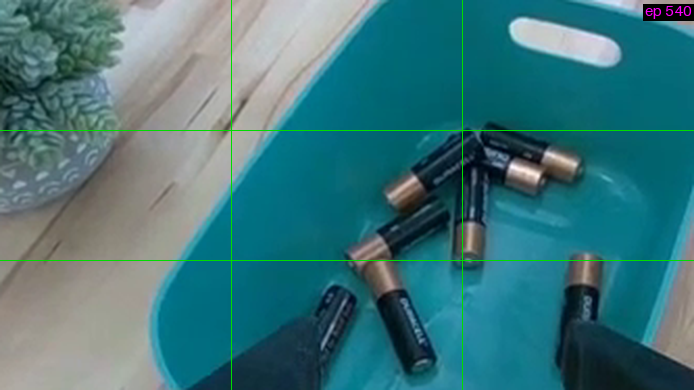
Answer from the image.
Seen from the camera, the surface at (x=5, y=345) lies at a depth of 0.304m.
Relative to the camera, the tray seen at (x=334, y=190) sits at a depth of 0.286m.
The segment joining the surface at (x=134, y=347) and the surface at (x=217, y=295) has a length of 0.083m.
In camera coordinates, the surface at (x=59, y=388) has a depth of 0.287m.
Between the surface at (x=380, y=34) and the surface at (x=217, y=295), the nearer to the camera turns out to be the surface at (x=217, y=295).
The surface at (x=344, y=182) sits 0.291m from the camera.
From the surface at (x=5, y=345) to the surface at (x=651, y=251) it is 0.285m.
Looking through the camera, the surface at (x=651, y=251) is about 0.275m away.
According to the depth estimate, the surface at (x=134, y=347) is 0.294m from the camera.
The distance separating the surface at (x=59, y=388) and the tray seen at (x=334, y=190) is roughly 0.144m.
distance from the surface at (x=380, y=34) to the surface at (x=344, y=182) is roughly 0.063m
